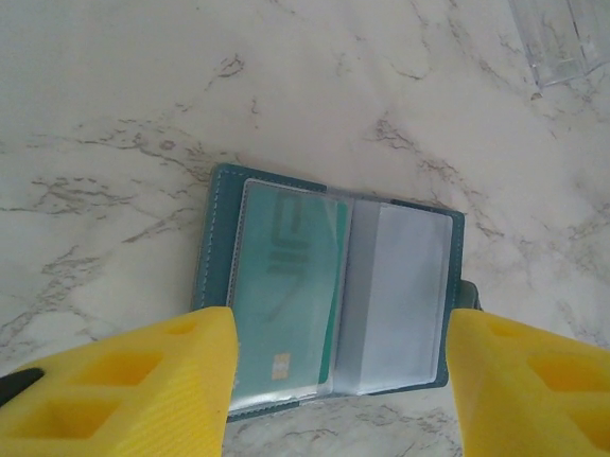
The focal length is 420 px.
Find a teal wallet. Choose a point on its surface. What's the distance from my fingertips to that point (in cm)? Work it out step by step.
Where the fingertips would meet: at (342, 330), depth ≈ 9.5 cm
Teal wallet: at (341, 284), depth ≈ 20.0 cm
Ahead = object depth - fingertip depth = 20.0 - 9.5 = 10.5 cm
Right of the fingertips ≈ 0.0 cm
Down from the fingertips ≈ 1.1 cm
Distance = sqrt(ahead^2 + right^2 + down^2) = sqrt(10.5^2 + 0.0^2 + 1.1^2) = 10.6 cm
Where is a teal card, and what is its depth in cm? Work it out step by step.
Location: (291, 242)
Edge pixels: (271, 401), (297, 190)
Size in pixels = sqrt((297 - 271)^2 + (401 - 190)^2) = 213 px
Actual size ≈ 9.1 cm
Distance = focal length * actual size / size in pixels = 420 * 9.1 / 213 = 17.9 cm
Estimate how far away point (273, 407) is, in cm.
18.0
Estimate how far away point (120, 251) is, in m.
0.159
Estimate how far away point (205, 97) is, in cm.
17.6
